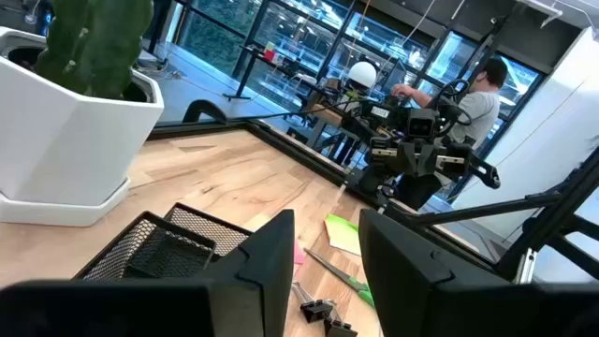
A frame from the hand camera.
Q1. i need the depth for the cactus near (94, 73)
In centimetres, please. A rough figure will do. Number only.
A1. 26

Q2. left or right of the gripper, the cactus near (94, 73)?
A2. left

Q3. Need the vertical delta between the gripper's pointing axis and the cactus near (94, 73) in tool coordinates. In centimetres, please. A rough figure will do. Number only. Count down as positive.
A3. -5

